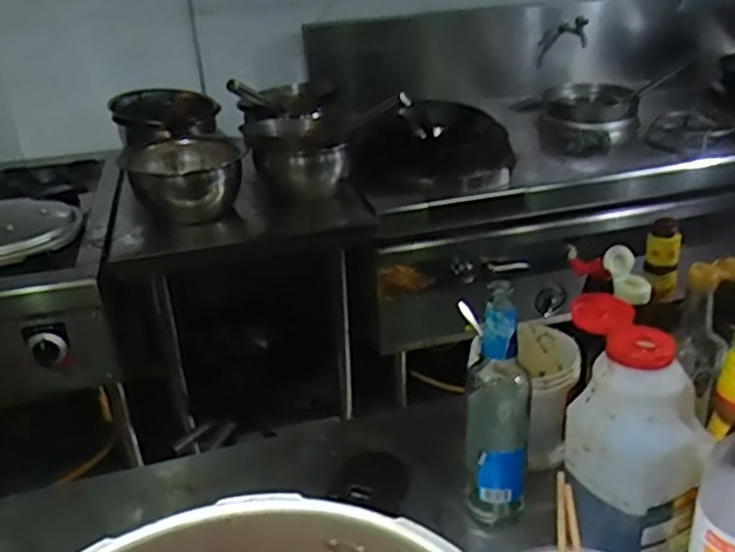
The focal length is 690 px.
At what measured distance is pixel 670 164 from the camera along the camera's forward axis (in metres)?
1.893

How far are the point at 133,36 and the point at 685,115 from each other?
1655mm

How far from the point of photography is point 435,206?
162.1 centimetres

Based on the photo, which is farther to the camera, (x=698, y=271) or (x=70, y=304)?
(x=70, y=304)

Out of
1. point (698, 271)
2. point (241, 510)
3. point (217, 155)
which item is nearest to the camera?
point (241, 510)

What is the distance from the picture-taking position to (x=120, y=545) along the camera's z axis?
46.7 centimetres

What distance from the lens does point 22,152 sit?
1.942 metres

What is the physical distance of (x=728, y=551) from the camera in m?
0.518

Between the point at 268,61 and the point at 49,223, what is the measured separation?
2.954 ft

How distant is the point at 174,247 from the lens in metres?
1.584

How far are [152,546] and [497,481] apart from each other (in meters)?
0.364

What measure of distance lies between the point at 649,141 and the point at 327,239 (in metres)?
1.044

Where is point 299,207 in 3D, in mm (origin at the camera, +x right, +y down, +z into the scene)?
(-161, -161, 1648)

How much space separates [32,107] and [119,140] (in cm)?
23.6

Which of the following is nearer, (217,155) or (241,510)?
(241,510)

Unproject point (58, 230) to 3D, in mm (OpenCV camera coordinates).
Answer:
(-657, -96, 1478)

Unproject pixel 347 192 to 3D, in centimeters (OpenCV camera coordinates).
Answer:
(-4.9, -19.9, 166.2)

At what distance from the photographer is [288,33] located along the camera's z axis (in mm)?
2090

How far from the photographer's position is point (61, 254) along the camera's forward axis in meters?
1.416

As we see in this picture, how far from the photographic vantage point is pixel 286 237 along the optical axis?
1705 mm

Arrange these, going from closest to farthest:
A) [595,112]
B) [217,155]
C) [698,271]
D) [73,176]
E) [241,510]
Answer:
1. [241,510]
2. [698,271]
3. [217,155]
4. [73,176]
5. [595,112]

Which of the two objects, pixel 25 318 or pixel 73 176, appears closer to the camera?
pixel 25 318

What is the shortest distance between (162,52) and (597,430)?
5.810 ft
